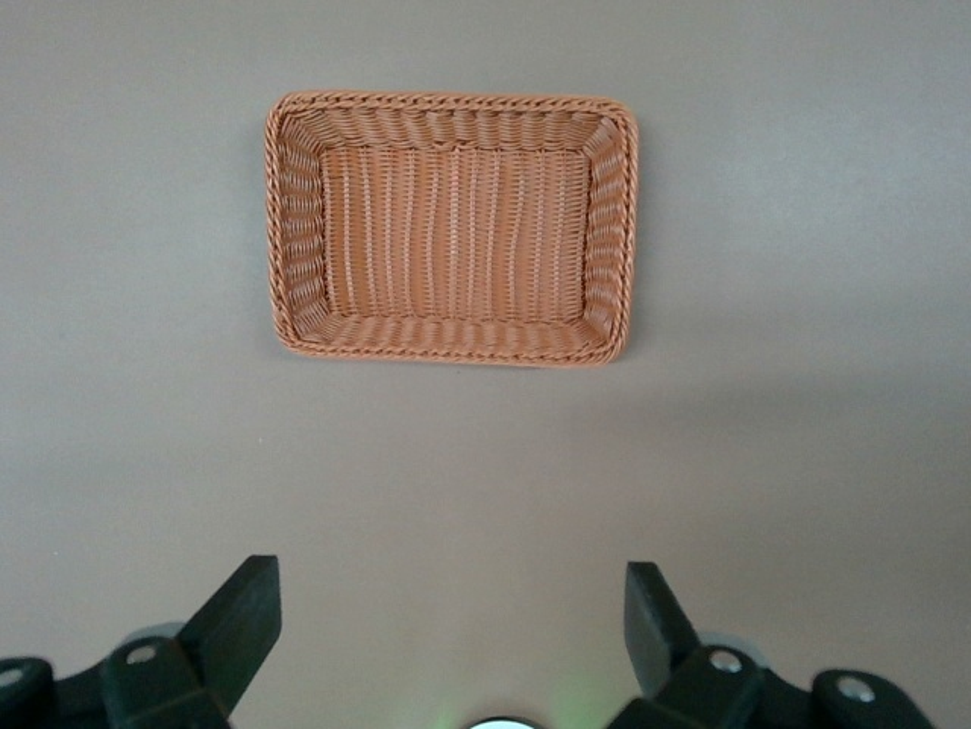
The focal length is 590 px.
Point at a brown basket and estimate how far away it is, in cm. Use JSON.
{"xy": [449, 227], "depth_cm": 60.5}
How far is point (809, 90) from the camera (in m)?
0.57
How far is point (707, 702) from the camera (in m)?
0.09
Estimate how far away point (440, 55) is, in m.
0.58
